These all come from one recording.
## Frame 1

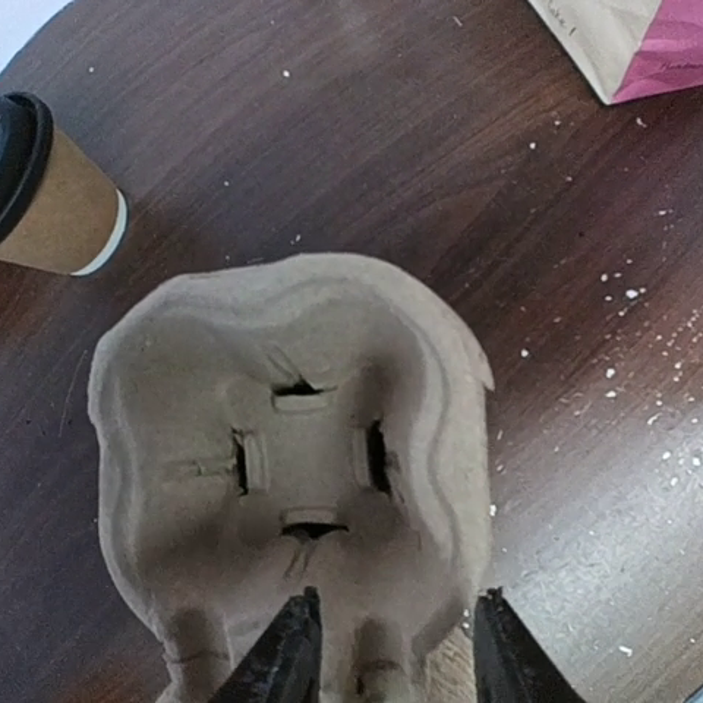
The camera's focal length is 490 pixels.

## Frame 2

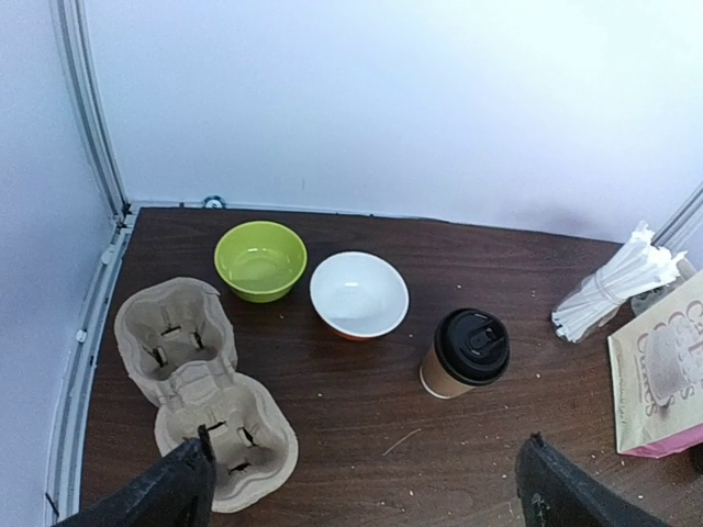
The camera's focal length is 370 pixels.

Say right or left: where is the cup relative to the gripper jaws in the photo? right
